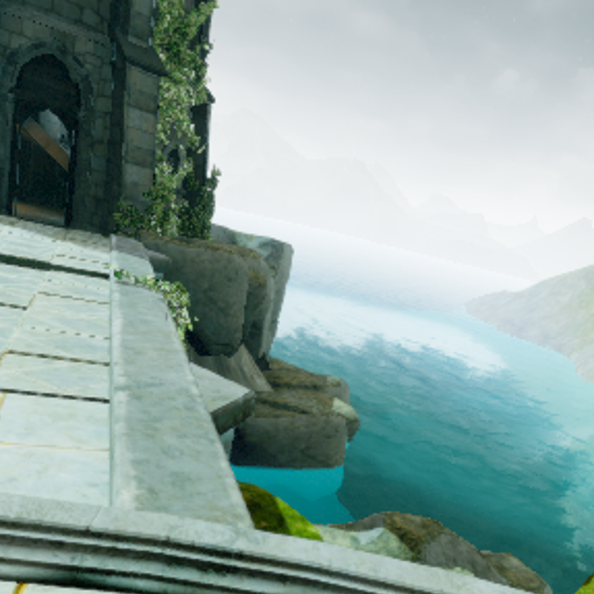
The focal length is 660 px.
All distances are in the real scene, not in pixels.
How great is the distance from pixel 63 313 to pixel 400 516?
6198 millimetres

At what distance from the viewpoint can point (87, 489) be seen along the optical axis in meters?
3.95

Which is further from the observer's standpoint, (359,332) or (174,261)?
(359,332)

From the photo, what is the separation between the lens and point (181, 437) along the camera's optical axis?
4.41 m

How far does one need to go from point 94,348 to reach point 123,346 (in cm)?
58

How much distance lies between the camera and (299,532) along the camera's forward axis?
6.01m

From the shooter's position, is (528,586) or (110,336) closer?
(110,336)

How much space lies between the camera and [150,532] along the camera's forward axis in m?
3.01

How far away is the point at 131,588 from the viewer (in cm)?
280

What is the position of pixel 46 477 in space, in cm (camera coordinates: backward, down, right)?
(-403, 109, -146)

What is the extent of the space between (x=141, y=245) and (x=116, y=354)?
9.87 metres

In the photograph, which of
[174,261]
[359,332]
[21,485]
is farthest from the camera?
[359,332]

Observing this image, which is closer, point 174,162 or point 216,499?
point 216,499

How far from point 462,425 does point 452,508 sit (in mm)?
9627

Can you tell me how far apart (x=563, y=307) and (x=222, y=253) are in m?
54.7

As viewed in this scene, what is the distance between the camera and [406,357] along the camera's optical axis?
6227 centimetres

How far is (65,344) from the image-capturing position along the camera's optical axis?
271 inches

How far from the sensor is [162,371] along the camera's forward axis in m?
5.92

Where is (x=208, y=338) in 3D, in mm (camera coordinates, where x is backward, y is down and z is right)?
(-17055, 1153, -2119)

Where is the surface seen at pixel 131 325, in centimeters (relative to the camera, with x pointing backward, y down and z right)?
(-746, 38, -171)

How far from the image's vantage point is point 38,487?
3.88 m

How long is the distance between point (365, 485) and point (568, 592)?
1090cm

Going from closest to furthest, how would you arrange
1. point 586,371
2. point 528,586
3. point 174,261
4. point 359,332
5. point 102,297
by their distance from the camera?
point 102,297 → point 528,586 → point 174,261 → point 586,371 → point 359,332
